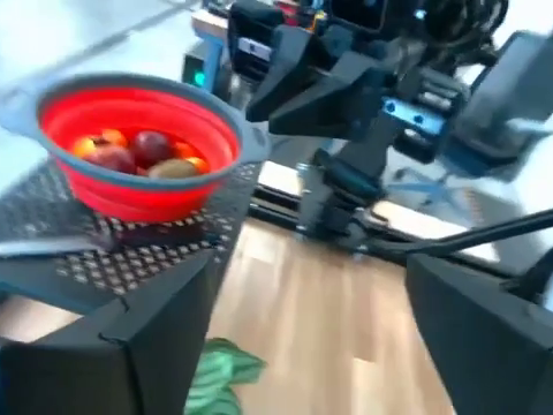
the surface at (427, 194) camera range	2.554m.
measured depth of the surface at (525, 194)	2.863m.
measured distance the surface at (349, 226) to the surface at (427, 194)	2.134m.
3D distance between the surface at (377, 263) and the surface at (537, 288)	0.278m.
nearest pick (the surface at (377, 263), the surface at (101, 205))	The surface at (101, 205).
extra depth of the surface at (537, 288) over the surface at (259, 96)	0.398m.
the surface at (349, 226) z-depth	0.632m.
